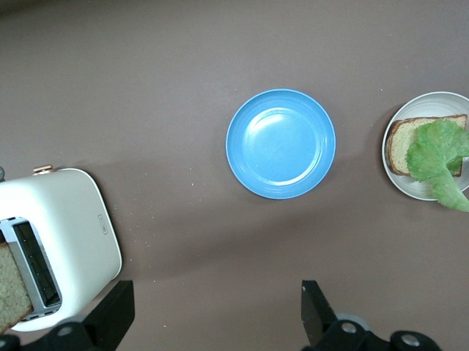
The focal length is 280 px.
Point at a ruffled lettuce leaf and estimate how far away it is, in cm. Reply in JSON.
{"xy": [438, 149], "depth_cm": 48.4}
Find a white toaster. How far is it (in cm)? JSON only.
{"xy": [56, 227], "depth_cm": 39.8}
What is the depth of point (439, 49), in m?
0.51
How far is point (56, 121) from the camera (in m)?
0.53
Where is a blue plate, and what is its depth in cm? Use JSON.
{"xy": [281, 137], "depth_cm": 52.6}
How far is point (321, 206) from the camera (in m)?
0.55
